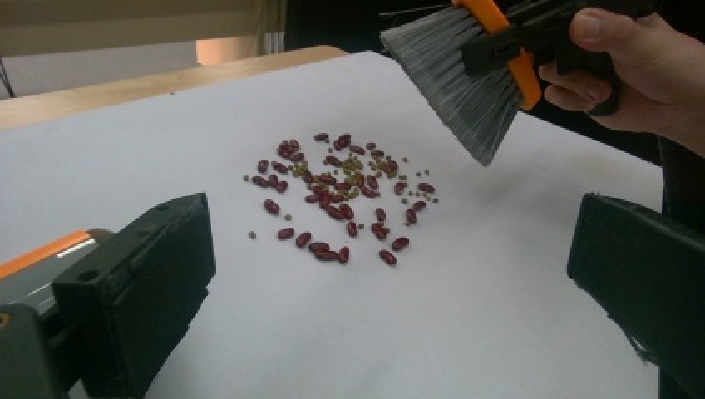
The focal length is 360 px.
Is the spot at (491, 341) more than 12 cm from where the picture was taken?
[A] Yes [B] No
A
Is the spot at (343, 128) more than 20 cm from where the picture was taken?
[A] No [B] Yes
B
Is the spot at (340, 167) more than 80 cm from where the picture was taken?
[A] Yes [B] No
B
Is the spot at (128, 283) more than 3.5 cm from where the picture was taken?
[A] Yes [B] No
A
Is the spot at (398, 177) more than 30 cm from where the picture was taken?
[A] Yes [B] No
A
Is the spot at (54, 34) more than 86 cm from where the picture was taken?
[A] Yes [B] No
A
